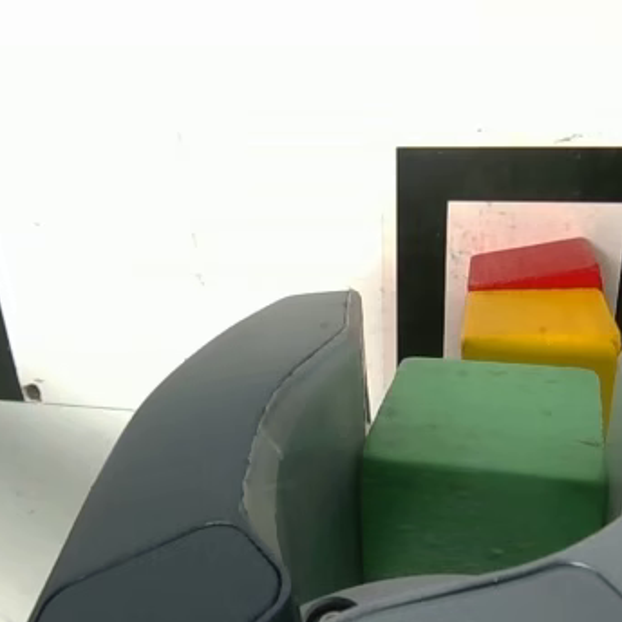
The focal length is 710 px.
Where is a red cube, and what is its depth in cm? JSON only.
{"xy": [536, 263], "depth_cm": 23.1}
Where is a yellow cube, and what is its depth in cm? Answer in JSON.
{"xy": [543, 333], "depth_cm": 18.9}
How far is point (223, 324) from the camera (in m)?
0.284
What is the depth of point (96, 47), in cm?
25.0
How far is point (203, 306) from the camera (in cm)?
28.3
